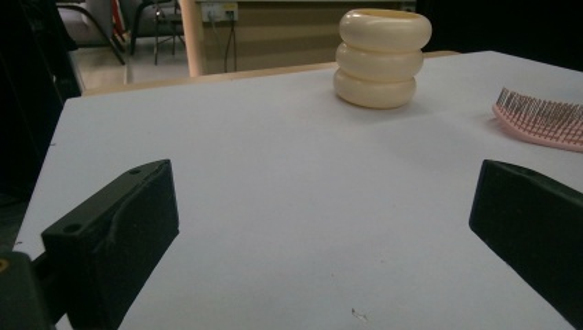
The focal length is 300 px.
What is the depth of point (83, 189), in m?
0.223
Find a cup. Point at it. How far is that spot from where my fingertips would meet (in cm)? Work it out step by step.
Where the fingertips would meet: pixel (317, 170), depth ≈ 11.2 cm
Cup: pixel (381, 58), depth ≈ 32.6 cm
Forward = object depth - fingertip depth = 32.6 - 11.2 = 21.4 cm
Right of the fingertips ≈ 8.9 cm
Down from the fingertips ≈ -11.9 cm
Distance = sqrt(forward^2 + right^2 + down^2) = sqrt(21.4^2 + 8.9^2 + (-11.9)^2) = 26.1 cm
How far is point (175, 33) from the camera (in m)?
3.011
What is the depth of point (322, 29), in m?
1.708
